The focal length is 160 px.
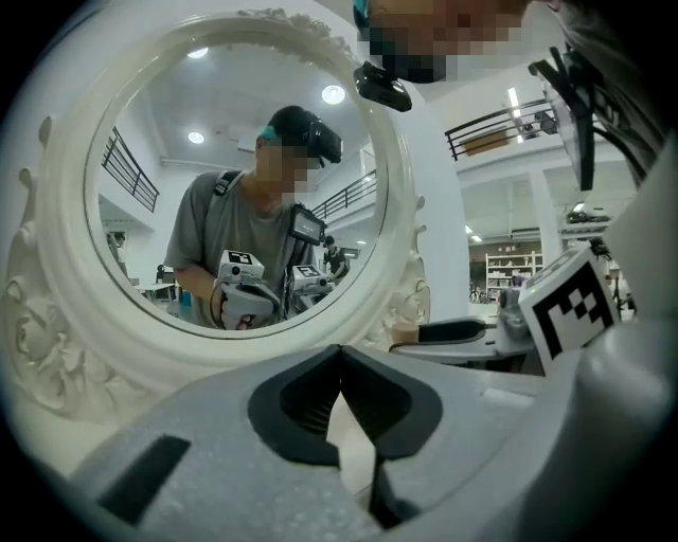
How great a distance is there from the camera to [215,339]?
12.7 cm

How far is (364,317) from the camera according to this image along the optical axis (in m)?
0.19

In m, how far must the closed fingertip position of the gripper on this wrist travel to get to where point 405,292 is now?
0.18

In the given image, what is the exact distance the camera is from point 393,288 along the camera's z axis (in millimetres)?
228

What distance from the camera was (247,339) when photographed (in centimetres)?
14.2

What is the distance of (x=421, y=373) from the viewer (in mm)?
64

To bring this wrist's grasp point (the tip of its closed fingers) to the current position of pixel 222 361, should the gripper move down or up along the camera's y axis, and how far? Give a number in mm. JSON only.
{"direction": "down", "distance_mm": 28}

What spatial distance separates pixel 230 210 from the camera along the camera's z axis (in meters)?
0.36

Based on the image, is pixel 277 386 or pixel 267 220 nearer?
pixel 277 386

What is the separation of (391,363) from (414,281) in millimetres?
231

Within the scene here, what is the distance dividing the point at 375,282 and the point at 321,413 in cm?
16.3

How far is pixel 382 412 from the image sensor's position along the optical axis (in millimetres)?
63

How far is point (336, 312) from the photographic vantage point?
188mm

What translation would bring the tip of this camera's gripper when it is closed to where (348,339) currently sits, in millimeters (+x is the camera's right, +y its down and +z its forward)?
(2, 28, 65)

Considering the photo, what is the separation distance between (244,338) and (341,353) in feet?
0.36

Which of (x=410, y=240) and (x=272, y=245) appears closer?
(x=410, y=240)

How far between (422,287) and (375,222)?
0.507 ft

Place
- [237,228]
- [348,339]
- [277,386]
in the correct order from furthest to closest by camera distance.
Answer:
[237,228]
[348,339]
[277,386]

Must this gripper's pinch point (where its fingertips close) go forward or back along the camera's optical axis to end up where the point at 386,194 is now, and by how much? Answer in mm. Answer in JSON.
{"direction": "forward", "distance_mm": 169}

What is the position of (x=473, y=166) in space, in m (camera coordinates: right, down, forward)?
(2.374, -1.829, 2.042)

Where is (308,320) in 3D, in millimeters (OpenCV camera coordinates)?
(-36, 60, 181)

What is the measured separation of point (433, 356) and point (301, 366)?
0.11m

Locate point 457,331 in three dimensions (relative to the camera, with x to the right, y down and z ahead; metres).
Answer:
(0.139, 0.074, 0.157)

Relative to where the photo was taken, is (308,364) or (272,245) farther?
(272,245)

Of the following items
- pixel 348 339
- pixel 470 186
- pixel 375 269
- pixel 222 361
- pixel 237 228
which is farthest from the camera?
pixel 470 186

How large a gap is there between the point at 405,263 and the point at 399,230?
0.06 m

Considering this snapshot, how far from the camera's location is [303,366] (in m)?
0.08
